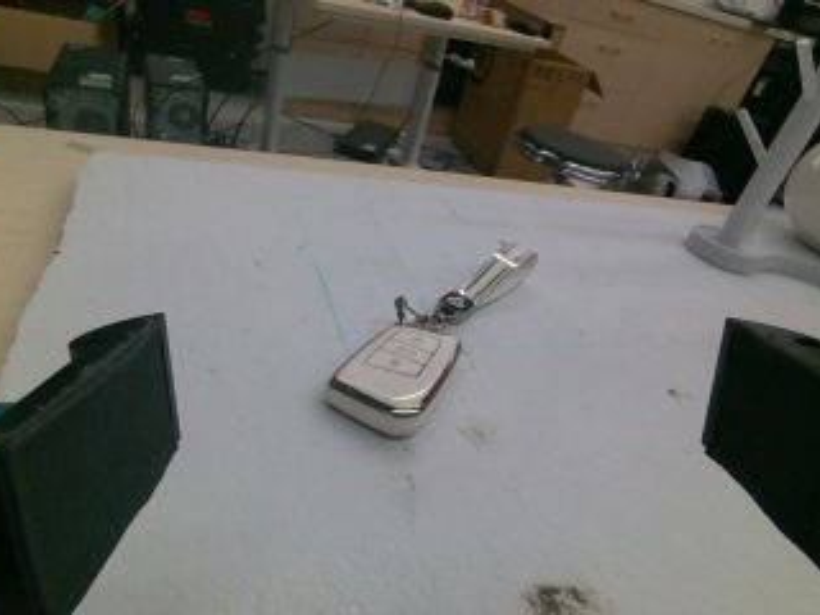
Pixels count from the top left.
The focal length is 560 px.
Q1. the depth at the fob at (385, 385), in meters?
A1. 0.222 m

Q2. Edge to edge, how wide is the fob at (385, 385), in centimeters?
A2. 3.8 cm

